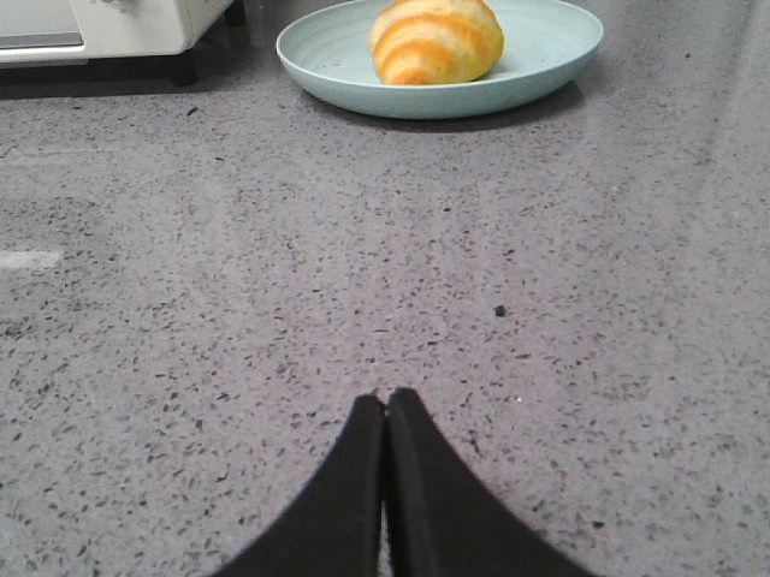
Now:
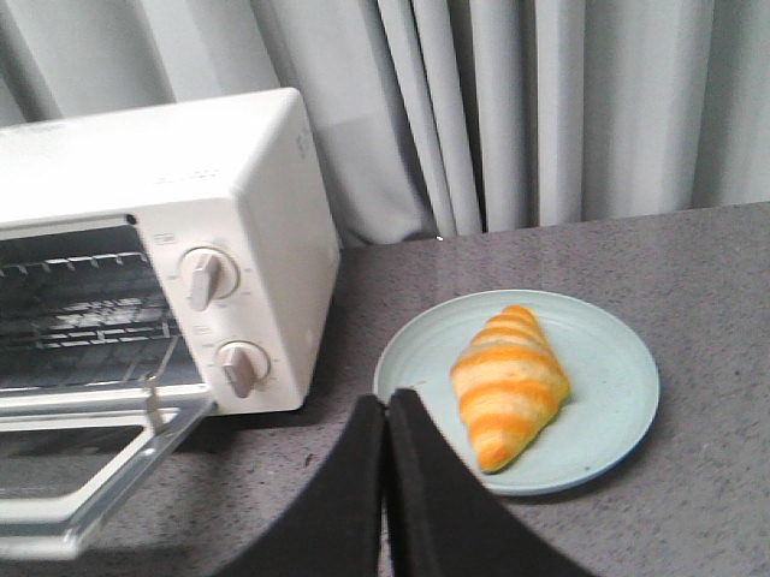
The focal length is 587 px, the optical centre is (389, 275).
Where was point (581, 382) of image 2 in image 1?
[517, 60]
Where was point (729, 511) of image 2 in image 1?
[669, 131]
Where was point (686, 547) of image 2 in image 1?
[617, 153]
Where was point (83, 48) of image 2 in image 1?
out of view
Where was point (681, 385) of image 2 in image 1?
[626, 63]
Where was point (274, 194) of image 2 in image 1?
out of view
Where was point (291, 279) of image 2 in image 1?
out of view
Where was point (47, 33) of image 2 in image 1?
out of view
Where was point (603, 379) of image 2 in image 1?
[541, 57]
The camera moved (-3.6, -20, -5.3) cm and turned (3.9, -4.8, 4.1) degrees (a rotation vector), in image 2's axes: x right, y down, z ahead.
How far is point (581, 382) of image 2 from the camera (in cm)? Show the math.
Match in image 1: (517, 60)
Lens distortion: small
Without the rotation = (517, 60) rotated by (-3.9, 4.8, -4.1) degrees = (552, 90)
Parallax in y = 90 - 382 = -292 px
Pixels from centre = 90 - 275 = -185 px
Depth = (focal length * move down - pixels from centre * move ahead) / parallax = (587 * (-20) - (-185) * (-5.3)) / (-292) = (-11740 - 980.5) / (-292) = -12720.5 / (-292) = 43.6 cm
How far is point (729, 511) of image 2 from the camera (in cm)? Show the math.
Match in image 1: (669, 131)
Lens distortion: small
Without the rotation = (669, 131) rotated by (-3.9, 4.8, -4.1) degrees = (717, 145)
Parallax in y = 145 - 511 = -366 px
Pixels from centre = 145 - 275 = -130 px
Depth = (focal length * move down - pixels from centre * move ahead) / parallax = (587 * (-20) - (-130) * (-5.3)) / (-366) = (-11740 - 689) / (-366) = -12429 / (-366) = 34.0 cm
